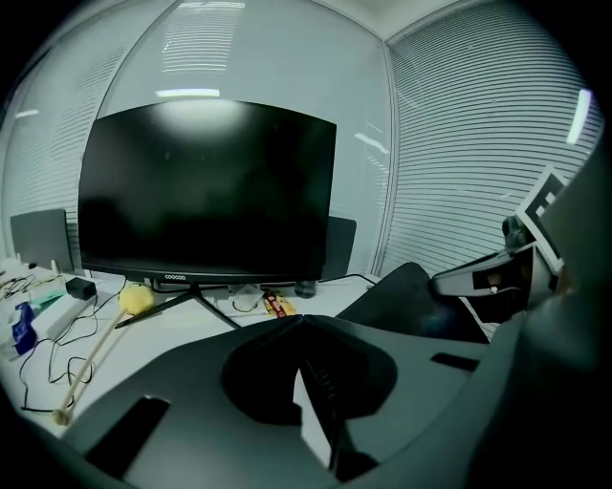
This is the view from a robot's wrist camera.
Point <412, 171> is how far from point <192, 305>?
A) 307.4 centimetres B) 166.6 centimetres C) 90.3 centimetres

C)

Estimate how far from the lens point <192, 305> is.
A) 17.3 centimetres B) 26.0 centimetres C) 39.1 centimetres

B)

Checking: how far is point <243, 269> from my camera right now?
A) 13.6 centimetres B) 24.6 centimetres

B)

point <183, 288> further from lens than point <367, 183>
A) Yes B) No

B)

